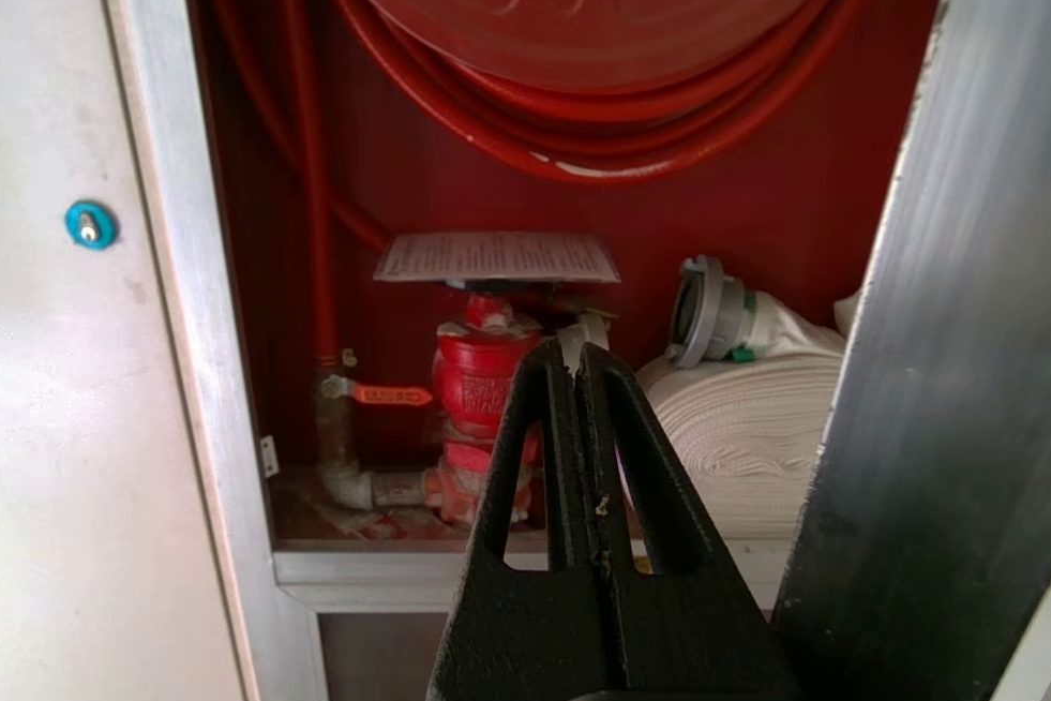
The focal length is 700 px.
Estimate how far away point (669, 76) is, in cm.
47.5
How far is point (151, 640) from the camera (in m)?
0.975
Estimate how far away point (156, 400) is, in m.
0.804
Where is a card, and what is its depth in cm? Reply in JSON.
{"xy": [498, 257], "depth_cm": 58.9}
